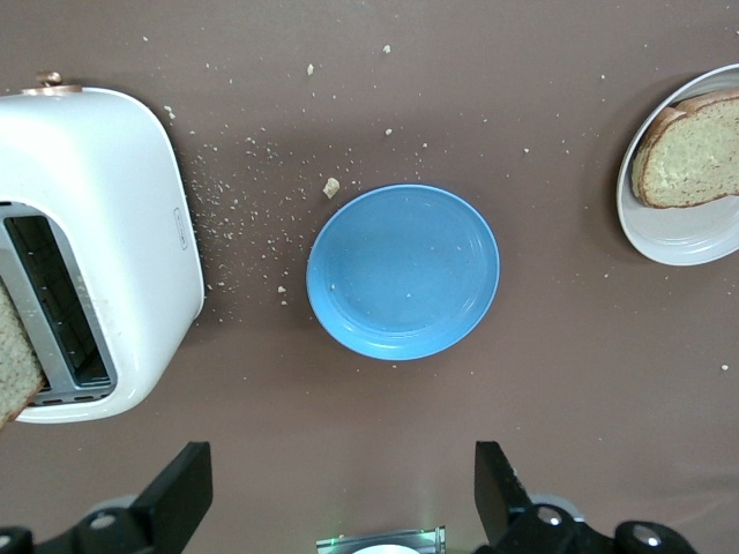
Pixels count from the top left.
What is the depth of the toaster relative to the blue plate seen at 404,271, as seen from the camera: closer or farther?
closer
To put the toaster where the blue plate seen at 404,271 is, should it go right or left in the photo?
right
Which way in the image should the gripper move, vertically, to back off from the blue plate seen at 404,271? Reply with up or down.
down
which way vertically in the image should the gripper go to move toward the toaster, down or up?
up
